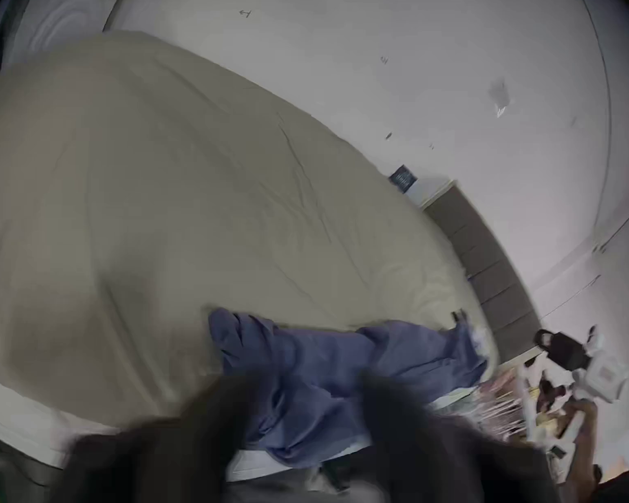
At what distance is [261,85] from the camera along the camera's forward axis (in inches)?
35.16

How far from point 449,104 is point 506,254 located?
0.892m

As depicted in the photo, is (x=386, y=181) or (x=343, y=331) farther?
(x=386, y=181)

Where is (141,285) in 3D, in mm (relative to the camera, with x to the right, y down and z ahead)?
(-133, 24, 144)

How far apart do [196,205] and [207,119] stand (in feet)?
0.759

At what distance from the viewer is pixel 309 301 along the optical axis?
0.847 feet

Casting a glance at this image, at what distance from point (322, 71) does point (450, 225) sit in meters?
1.129

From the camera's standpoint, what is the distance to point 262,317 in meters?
0.201

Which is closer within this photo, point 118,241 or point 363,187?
point 118,241

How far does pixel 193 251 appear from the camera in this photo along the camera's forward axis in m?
0.195

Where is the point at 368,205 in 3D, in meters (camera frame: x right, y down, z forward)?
(0.151, -0.130, 0.631)

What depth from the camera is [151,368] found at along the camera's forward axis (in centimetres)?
11.6

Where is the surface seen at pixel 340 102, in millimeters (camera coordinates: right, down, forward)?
(131, -751, 1011)

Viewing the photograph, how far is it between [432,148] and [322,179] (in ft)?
3.730

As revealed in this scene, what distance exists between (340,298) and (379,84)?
115.0 centimetres

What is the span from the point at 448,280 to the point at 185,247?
93.3 centimetres

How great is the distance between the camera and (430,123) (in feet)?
3.662

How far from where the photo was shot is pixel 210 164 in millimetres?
282

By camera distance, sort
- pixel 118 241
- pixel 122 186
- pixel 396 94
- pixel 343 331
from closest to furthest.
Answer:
pixel 118 241 < pixel 122 186 < pixel 343 331 < pixel 396 94

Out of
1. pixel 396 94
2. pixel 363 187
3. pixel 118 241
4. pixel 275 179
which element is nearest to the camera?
pixel 118 241

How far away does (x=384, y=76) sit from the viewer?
36.04 inches

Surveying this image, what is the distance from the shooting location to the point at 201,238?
20.9 cm

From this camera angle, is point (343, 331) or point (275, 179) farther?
point (275, 179)
